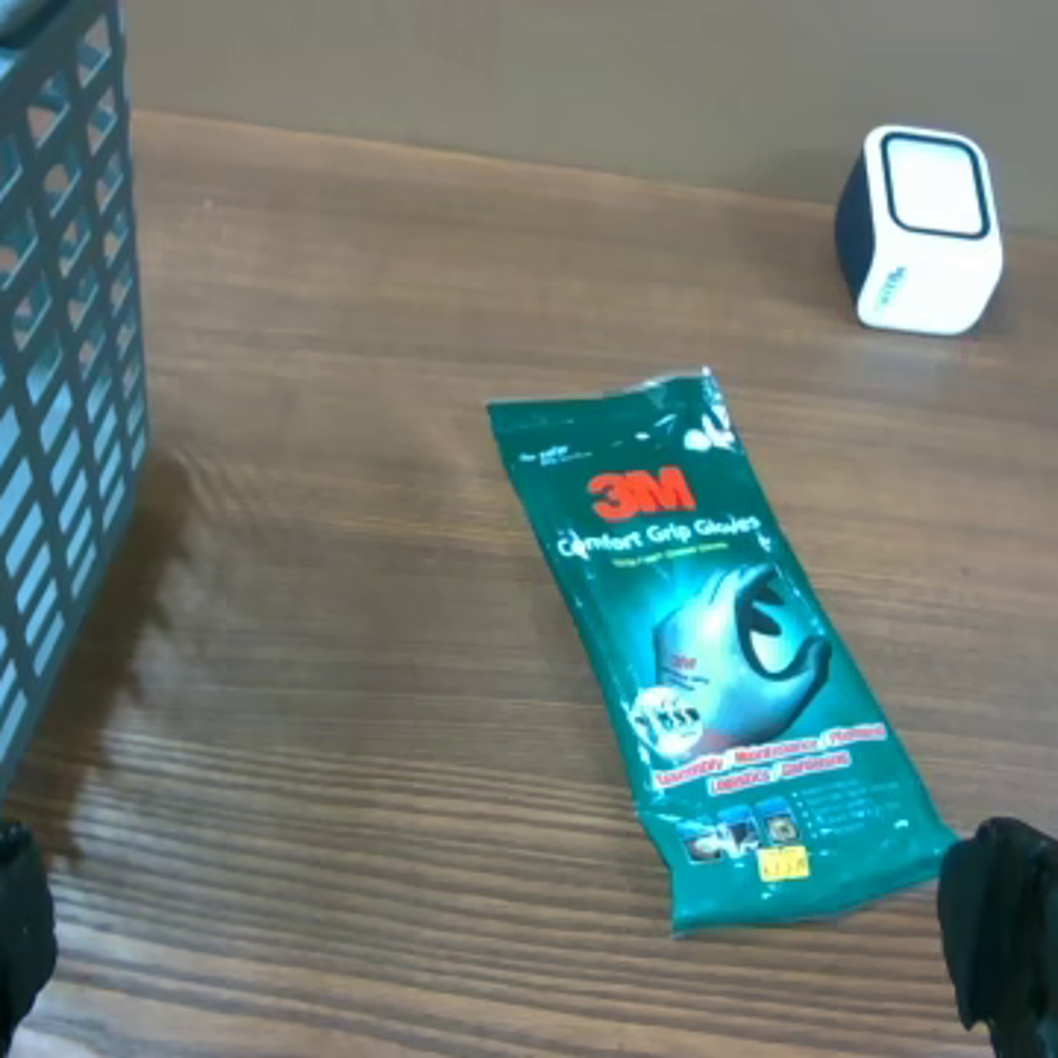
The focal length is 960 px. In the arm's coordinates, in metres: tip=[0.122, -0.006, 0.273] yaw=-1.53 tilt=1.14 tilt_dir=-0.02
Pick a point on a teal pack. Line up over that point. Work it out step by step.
Teal pack: at (786, 806)
Where the gripper would land: below the picture
Gap right in the picture ≈ 0.148 m
Gap up in the picture ≈ 0.125 m
Picture right, in the arm's axes = (cos(yaw), sin(yaw)) = (cos(-1.53), sin(-1.53)) = (0.041, -0.999)
Picture up, in the arm's axes = (-sin(yaw), cos(yaw)) = (0.999, 0.041)
Move = gap right · picture right + gap up · picture up = 0.148 · (0.041, -0.999) + 0.125 · (0.999, 0.041) = (0.131, -0.143) m
Goal = tip + move = (0.122, -0.006) + (0.131, -0.143) = (0.253, -0.149) m
Distance to move = √(0.131² + (-0.143)²) = 0.194 m
Lined up before moving (within 0.02 m)? 0.194 ≥ 0.02, so no
